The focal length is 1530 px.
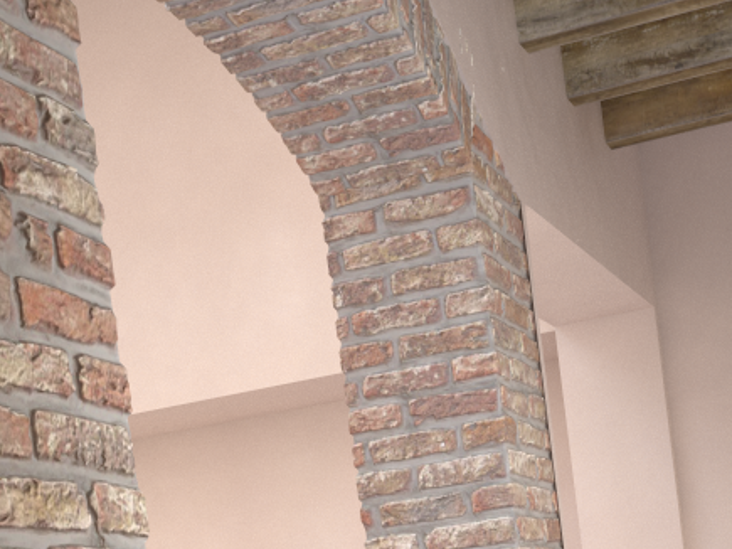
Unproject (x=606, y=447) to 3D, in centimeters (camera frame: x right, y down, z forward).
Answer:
(91, 64, 584)

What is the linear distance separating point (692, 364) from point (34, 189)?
14.0 feet

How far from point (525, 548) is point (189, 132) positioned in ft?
11.7

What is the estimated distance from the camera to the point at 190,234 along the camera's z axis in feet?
22.1

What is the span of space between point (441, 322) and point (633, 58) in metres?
1.48

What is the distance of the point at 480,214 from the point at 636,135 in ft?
5.72

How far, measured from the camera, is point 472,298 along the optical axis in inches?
148

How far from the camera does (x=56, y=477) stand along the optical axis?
182cm

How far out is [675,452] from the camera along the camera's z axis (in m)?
5.82

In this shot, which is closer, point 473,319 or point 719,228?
point 473,319

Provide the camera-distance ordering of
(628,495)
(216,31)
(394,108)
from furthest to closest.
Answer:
(628,495) > (394,108) > (216,31)

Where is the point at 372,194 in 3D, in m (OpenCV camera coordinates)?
(0.02, -0.18, 3.89)

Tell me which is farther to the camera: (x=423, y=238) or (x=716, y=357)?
(x=716, y=357)

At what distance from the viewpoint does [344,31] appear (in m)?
3.47

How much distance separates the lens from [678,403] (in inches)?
230

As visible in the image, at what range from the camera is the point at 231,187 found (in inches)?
263

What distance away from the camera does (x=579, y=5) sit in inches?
174

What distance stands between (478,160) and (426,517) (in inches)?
33.8

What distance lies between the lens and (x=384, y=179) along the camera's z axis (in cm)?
387

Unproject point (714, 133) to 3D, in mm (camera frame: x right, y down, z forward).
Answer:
(1290, -495, 5979)

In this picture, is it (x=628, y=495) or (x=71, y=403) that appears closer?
(x=71, y=403)

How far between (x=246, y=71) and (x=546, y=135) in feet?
4.16

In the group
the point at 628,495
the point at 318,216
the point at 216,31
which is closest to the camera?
the point at 216,31
